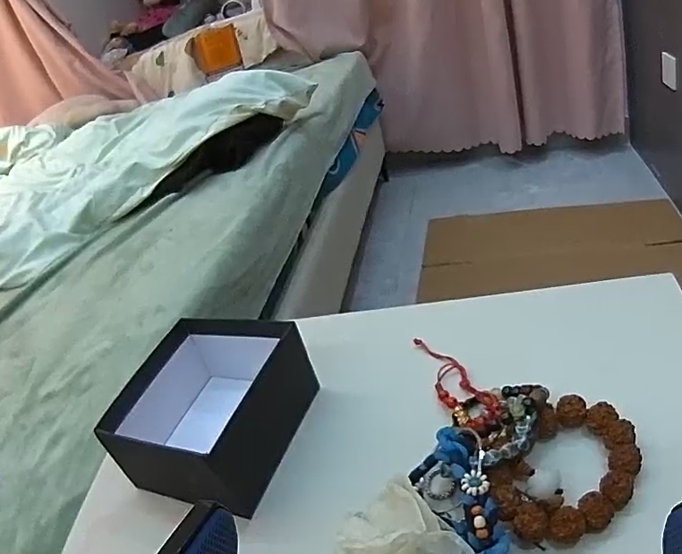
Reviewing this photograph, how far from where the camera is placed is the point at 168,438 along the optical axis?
1.265ft

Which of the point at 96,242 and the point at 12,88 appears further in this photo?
the point at 12,88

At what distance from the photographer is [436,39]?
5.104ft

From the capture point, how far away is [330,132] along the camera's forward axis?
115.8 centimetres

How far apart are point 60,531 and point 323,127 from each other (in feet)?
3.076

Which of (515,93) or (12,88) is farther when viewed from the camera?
(12,88)

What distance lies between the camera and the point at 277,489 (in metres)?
0.323

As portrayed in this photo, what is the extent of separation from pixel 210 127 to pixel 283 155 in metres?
0.136

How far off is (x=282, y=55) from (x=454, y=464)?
5.493ft

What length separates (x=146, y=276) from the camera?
65.5 cm

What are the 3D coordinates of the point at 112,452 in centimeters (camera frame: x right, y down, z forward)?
(-15.4, 10.7, 32.8)

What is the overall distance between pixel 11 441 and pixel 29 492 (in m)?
0.090

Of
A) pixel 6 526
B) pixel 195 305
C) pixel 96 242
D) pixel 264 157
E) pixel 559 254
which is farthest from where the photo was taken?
pixel 559 254

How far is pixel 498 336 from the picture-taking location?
1.244 ft

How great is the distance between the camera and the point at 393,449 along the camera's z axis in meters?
0.322

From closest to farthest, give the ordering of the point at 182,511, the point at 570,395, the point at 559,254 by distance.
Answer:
the point at 570,395 → the point at 182,511 → the point at 559,254

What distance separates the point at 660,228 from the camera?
120.7 centimetres

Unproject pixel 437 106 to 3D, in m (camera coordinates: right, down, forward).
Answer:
(0.288, -0.549, 1.693)

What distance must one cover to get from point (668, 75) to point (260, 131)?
101.4 centimetres

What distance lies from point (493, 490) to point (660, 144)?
1.431 meters

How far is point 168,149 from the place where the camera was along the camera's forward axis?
2.985 feet

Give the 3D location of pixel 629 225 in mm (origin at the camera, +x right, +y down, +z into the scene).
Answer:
(713, -146, 1248)

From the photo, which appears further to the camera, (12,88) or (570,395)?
(12,88)
